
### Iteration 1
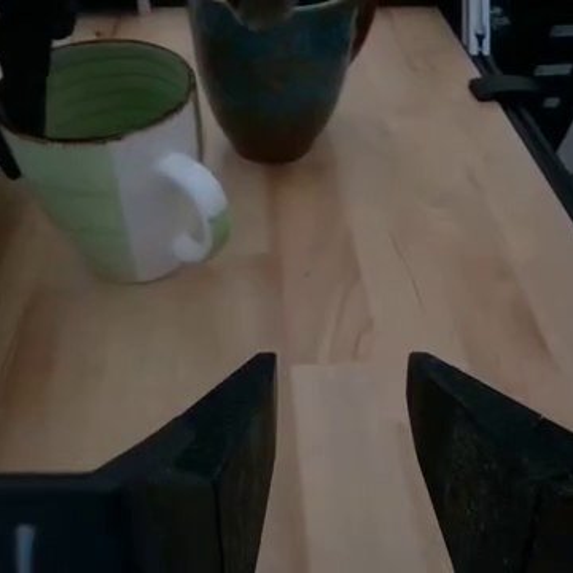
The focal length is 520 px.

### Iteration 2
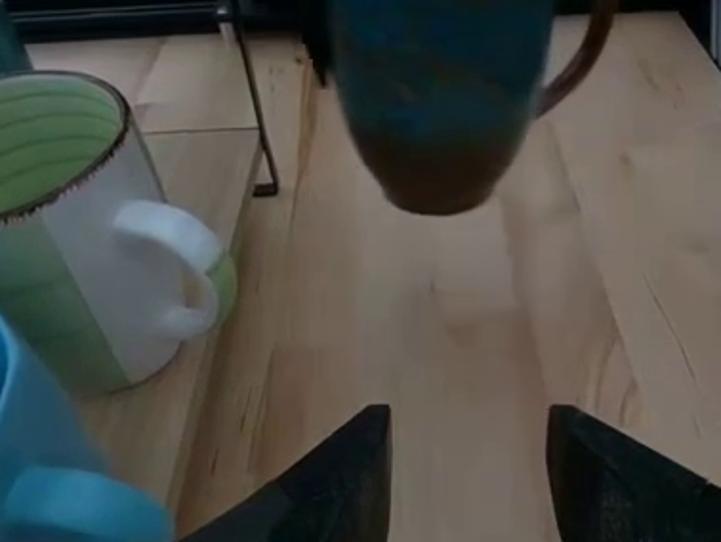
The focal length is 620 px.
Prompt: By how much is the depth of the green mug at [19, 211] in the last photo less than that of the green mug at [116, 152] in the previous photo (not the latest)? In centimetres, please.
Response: 3.5 cm

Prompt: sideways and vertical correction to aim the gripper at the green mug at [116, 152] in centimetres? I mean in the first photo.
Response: left 8.6 cm, then up 3.7 cm

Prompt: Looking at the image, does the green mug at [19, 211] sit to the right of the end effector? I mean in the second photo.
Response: nope

